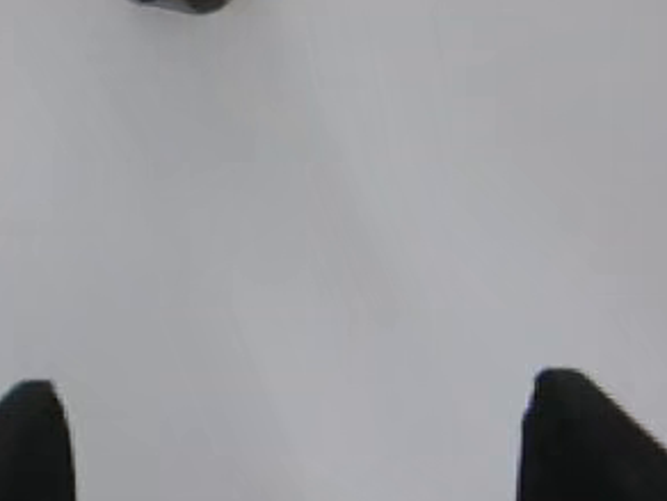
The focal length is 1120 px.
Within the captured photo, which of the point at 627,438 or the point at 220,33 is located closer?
the point at 627,438

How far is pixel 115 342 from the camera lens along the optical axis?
33.9 centimetres

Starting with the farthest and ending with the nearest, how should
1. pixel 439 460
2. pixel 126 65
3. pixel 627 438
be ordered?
pixel 126 65 > pixel 439 460 > pixel 627 438

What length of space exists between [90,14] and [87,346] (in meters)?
0.14

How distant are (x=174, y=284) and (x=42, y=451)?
0.791 ft

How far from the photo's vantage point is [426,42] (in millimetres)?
407

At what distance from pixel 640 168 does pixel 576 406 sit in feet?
0.91

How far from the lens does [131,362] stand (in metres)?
0.34

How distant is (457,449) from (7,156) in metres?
0.18

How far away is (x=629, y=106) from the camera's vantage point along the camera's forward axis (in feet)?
1.27

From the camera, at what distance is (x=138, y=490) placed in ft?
1.02

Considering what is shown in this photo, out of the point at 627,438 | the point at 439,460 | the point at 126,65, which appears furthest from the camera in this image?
the point at 126,65

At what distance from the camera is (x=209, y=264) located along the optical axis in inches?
13.96

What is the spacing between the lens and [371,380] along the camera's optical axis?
33.0 cm

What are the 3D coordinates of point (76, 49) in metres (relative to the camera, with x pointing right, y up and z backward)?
(-0.094, 0.074, -0.409)

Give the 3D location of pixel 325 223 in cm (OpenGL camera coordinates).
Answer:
(-0.3, 0.9, -36.3)

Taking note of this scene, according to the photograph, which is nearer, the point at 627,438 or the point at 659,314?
the point at 627,438

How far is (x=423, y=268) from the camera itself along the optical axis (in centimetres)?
35.2

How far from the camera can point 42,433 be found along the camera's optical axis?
111 mm

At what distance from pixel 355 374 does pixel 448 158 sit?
8.7 centimetres

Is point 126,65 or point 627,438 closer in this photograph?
point 627,438

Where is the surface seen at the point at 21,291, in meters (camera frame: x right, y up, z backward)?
(-0.098, -0.013, -0.350)

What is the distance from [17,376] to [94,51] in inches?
5.26
